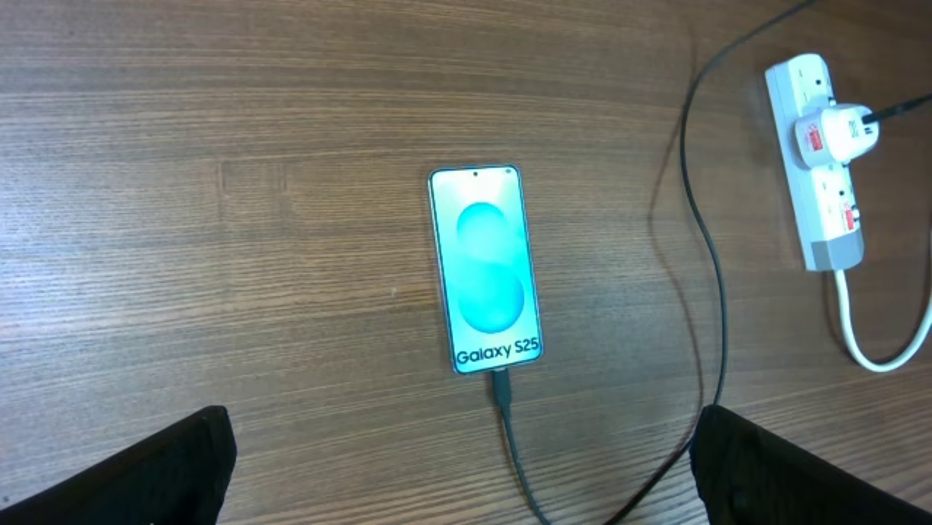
At full length, the phone measures close to 14.4 cm.
The width of the phone is 6.9 cm.
